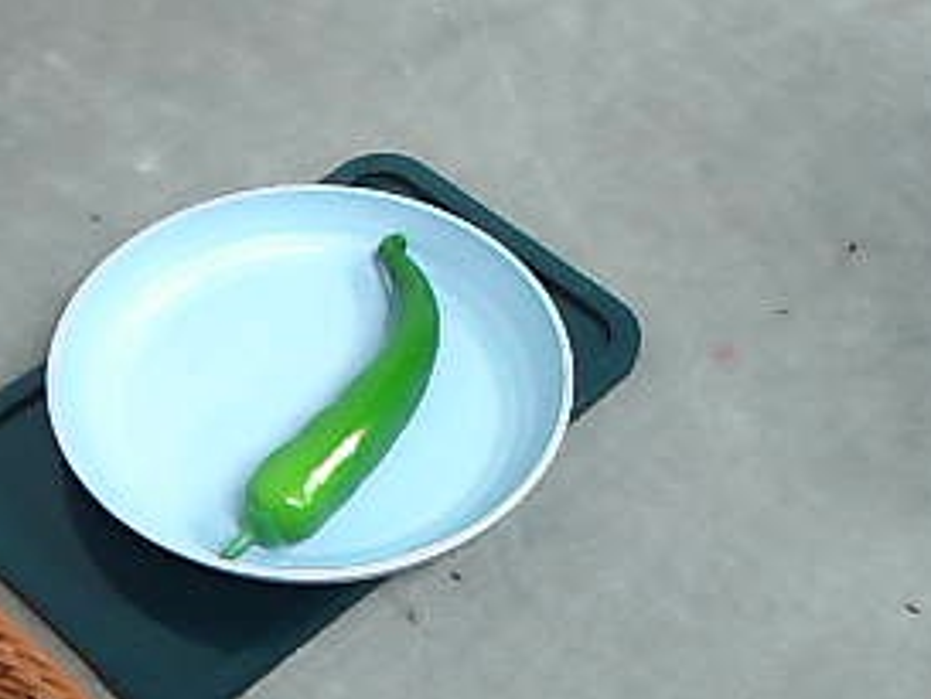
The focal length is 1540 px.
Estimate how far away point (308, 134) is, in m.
0.711
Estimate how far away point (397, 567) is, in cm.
54.5
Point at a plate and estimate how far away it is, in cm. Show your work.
Pixel: (230, 318)
Endpoints: (49, 383), (571, 383)
Span in pixels = 571 - 49 = 522 px
Real span ~ 20.2 cm
Depth = focal length * real span / span in pixels = 1540 * 20.2 / 522 = 59.6 cm
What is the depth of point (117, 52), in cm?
73.9
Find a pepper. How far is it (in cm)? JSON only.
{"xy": [312, 472], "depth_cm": 56.8}
